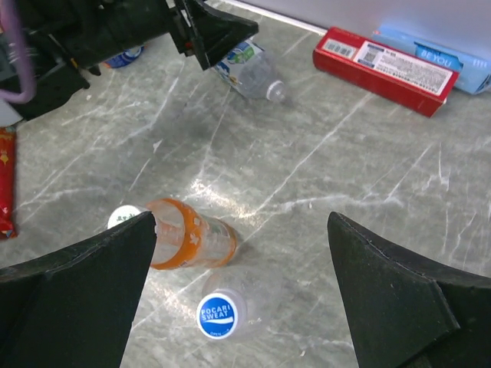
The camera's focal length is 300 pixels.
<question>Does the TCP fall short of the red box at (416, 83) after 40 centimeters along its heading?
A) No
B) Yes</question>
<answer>A)</answer>
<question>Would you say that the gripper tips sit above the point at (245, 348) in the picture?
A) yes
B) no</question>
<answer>A)</answer>
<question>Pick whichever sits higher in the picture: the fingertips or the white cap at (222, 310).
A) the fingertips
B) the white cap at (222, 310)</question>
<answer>A)</answer>
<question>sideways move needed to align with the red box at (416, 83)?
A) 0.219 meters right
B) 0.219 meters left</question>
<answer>A)</answer>
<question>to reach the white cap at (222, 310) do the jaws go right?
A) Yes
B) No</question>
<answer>B)</answer>
